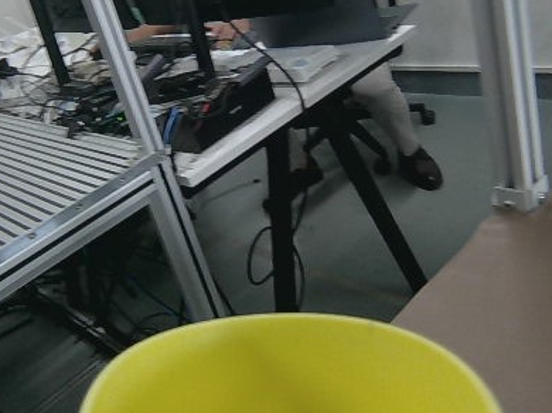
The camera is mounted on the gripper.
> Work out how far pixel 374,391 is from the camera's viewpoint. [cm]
Looking through the camera, pixel 374,391 is about 18.0 cm away.
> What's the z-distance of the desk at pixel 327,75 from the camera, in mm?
The z-distance from the camera to the desk at pixel 327,75 is 1369 mm.
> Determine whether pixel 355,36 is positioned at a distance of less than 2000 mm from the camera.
Yes
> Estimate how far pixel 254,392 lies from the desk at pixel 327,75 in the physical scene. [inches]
The real-world distance between the desk at pixel 327,75 and pixel 254,392 is approximately 48.4 in.
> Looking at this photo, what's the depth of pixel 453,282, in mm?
From the lens, pixel 453,282 is about 542 mm away.
